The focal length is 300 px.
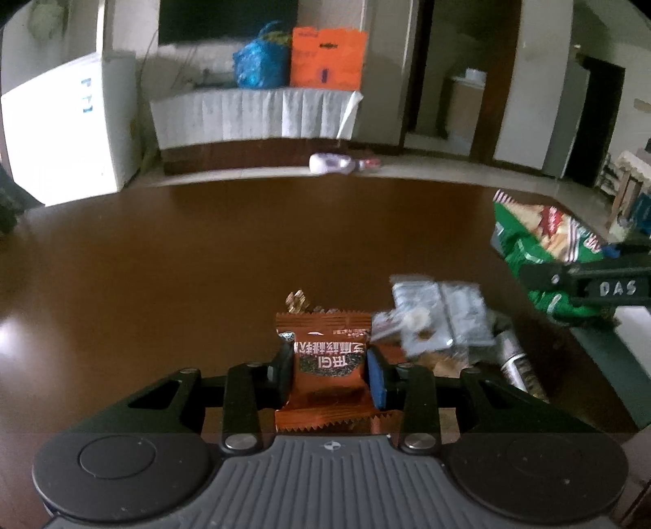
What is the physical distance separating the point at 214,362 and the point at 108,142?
177.4 cm

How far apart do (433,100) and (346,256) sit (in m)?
3.993

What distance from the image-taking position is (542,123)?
2.453 m

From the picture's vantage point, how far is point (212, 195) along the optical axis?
0.412 metres

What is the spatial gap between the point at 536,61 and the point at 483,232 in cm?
318.3

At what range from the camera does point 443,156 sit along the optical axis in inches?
103.71

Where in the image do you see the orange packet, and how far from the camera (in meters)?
[326,362], 0.140 meters

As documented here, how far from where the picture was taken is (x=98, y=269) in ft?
0.902

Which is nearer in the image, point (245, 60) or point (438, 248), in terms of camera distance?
point (438, 248)

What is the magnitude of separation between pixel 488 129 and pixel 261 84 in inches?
88.51

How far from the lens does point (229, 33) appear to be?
1487 mm

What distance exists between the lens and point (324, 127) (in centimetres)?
175.1

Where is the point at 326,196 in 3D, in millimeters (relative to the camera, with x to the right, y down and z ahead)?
(-7, -114, 430)

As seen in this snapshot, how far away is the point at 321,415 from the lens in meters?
0.125

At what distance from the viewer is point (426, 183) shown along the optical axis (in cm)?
51.2

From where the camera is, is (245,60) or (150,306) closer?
(150,306)

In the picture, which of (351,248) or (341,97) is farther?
(341,97)

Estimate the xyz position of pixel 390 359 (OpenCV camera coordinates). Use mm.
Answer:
(43, 60, 214)
